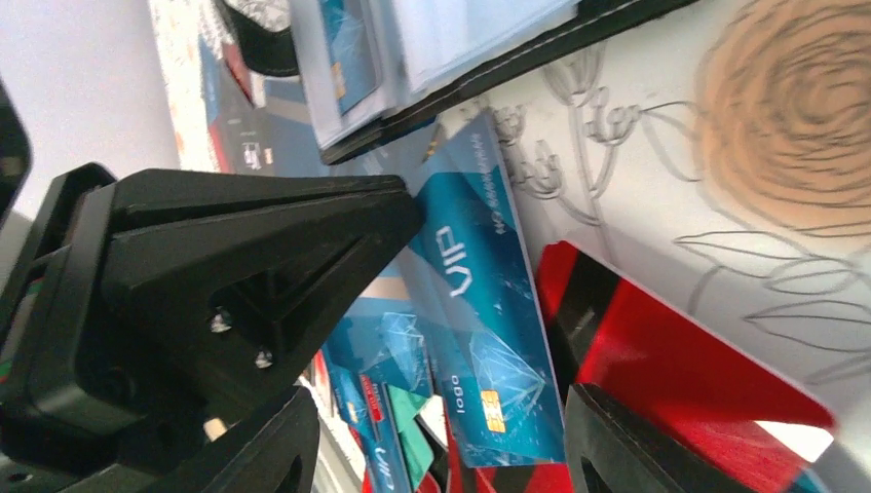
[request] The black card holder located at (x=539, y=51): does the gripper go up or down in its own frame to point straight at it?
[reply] The gripper should go up.
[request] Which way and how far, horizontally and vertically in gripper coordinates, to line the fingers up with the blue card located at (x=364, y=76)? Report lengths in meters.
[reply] Go 0.026 m to the left and 0.062 m up.
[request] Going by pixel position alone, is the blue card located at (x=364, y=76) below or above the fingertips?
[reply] In the image, the blue card located at (x=364, y=76) is above the fingertips.
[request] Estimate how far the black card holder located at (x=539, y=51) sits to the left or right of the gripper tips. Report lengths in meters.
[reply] 0.018 m to the right or so.
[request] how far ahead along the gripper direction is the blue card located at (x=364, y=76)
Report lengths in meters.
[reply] 0.070 m forward.
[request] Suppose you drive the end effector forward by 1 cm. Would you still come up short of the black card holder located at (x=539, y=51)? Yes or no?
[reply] Yes.
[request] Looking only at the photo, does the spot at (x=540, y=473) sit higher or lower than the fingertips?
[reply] The spot at (x=540, y=473) is lower in the photo.
